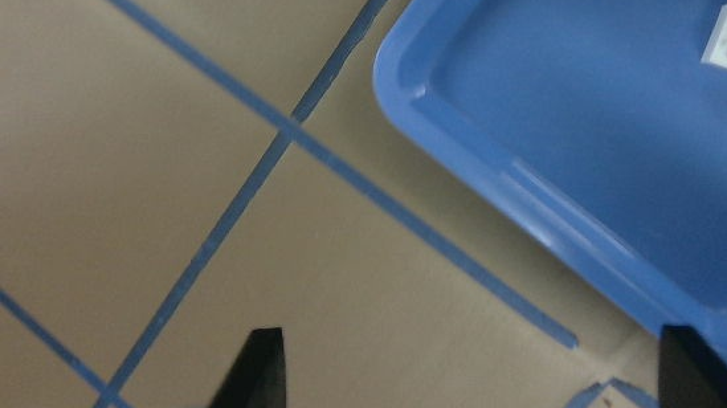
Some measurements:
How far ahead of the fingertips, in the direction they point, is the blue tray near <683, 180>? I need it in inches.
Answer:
7.1 in
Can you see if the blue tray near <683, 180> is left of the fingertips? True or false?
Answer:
false
